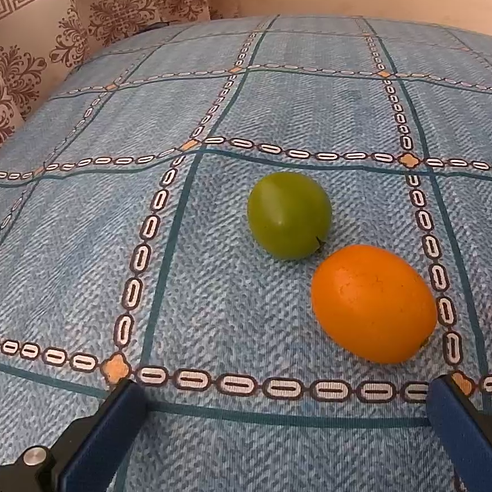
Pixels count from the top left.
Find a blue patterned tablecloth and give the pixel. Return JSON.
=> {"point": [232, 271]}
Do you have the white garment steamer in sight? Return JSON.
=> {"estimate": false}
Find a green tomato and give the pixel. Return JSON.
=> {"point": [289, 215]}
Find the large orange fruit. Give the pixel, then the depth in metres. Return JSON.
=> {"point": [374, 303], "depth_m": 0.100}
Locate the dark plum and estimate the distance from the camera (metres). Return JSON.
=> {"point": null, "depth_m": null}
